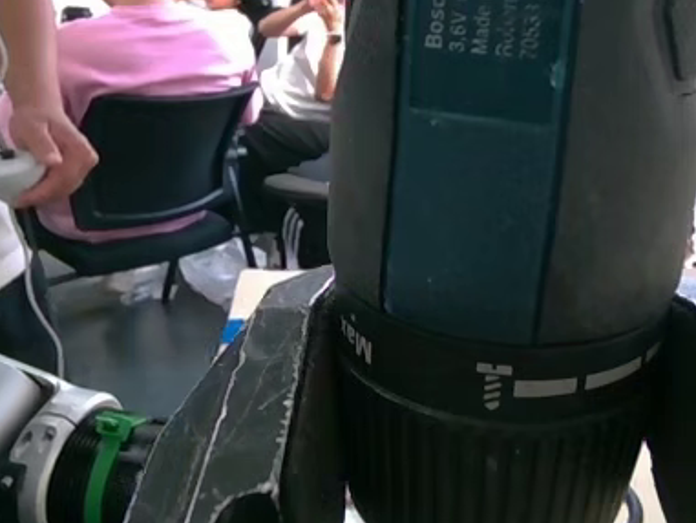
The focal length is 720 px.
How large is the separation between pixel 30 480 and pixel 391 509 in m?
0.286

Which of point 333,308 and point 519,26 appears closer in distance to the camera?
point 519,26

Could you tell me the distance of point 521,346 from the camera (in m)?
0.068

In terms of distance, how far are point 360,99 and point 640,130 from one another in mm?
25

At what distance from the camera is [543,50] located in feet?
0.190

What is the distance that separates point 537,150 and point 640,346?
2.5 cm

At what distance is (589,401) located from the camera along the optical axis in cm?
7.1

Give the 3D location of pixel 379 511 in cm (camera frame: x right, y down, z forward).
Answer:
(0.4, 2.9, 8.7)

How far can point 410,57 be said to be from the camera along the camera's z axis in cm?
6.2

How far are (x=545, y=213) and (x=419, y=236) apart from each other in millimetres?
12

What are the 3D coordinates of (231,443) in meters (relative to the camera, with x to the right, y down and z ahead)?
(-0.010, 0.015, 0.063)

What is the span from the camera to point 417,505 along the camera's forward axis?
8.1 cm

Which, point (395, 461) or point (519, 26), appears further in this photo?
point (395, 461)

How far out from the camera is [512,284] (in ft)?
0.215

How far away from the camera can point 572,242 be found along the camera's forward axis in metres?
0.063

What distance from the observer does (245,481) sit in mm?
60

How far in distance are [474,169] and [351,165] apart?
13 millimetres

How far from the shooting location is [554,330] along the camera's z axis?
0.219 ft

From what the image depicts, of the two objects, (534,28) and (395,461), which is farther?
(395,461)

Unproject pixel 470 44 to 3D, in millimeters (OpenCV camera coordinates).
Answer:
(10, -19, 60)

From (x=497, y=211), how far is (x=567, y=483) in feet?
0.108
